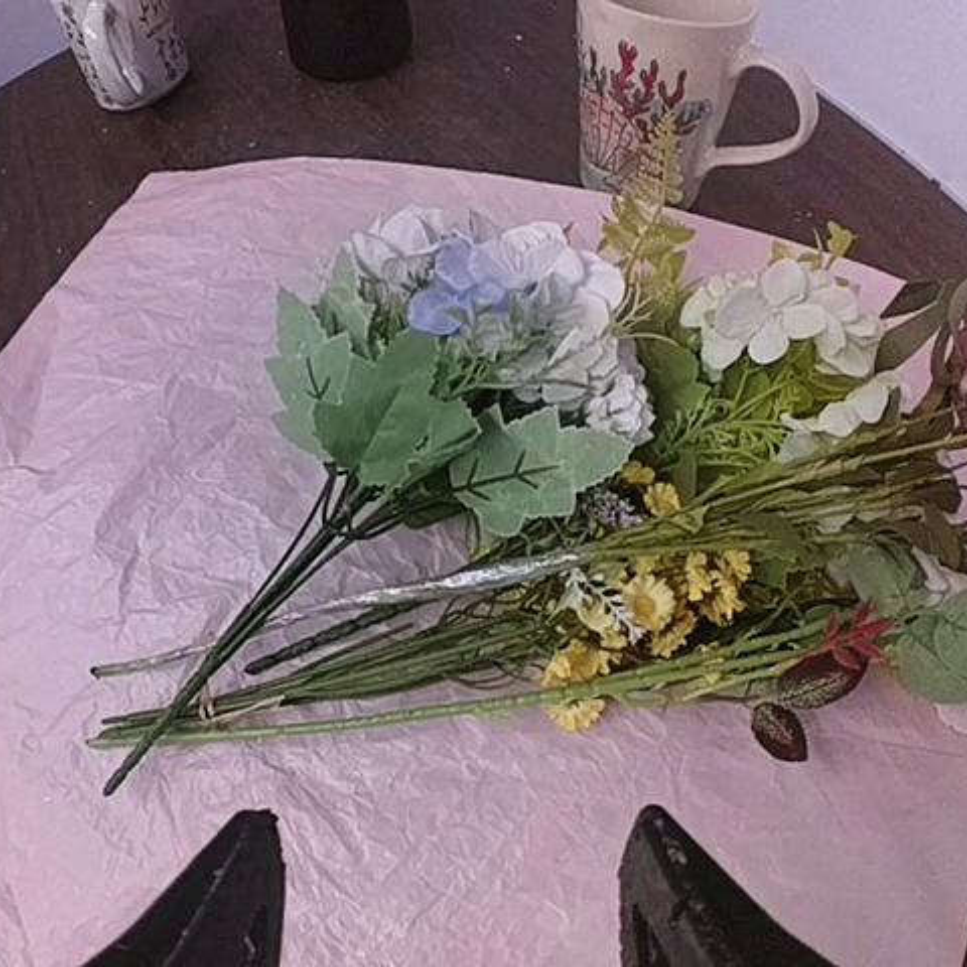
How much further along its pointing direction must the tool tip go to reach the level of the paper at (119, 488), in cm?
Around 22 cm.
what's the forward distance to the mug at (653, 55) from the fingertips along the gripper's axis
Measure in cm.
Around 26 cm.
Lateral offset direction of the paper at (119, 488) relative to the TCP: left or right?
Left.
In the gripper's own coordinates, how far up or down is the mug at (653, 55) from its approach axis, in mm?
161 mm up.
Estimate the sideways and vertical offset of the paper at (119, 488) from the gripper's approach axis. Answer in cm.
16 cm to the left, 4 cm down.
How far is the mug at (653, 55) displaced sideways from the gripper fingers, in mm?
99 mm to the right.
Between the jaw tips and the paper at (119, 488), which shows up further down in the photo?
The jaw tips.
